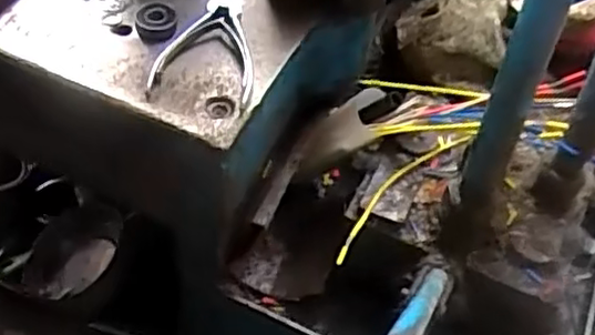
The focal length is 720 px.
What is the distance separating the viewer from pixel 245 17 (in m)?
0.54

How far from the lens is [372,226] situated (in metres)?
0.55

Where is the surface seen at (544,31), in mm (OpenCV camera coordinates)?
(141, -79, 428)

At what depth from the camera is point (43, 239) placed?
850 millimetres

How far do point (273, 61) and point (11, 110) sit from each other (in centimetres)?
20.2

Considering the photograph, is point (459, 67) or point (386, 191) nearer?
point (386, 191)

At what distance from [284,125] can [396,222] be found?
4.44 inches

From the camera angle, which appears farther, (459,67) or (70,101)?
(459,67)

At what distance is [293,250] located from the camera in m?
0.62

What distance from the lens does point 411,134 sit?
0.58 meters

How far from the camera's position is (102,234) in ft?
2.80

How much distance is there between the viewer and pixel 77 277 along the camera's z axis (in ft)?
2.75

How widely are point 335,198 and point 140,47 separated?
0.765 ft

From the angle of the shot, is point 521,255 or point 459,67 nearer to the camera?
point 521,255

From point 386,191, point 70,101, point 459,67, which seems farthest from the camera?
point 459,67

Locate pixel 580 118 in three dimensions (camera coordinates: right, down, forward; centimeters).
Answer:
(18.8, -3.4, 50.5)

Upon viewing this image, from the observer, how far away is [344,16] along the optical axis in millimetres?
551

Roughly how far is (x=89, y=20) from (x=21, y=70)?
0.07 metres

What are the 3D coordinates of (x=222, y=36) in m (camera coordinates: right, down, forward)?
(-0.055, -0.096, 0.522)

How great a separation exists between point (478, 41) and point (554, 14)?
8.81 inches

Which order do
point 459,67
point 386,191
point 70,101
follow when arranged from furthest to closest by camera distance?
point 459,67, point 386,191, point 70,101

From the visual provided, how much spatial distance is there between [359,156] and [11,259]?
0.48m

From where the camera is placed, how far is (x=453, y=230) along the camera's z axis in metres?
0.53
